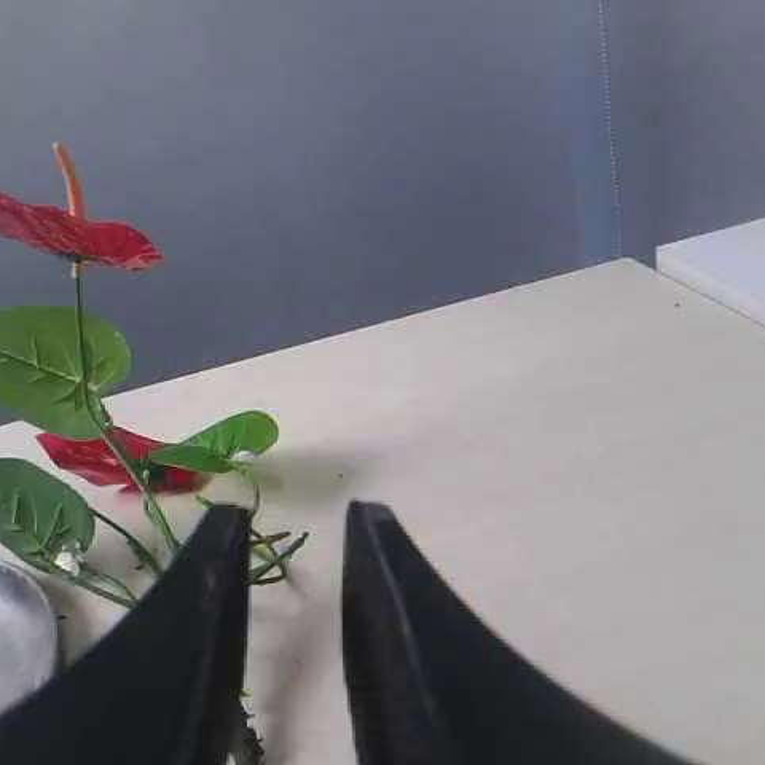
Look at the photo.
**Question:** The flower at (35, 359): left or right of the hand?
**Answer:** Left

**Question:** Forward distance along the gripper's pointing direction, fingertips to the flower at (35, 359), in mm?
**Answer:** 313 mm

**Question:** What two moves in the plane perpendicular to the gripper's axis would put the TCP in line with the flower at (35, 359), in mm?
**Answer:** 145 mm to the left / 88 mm down

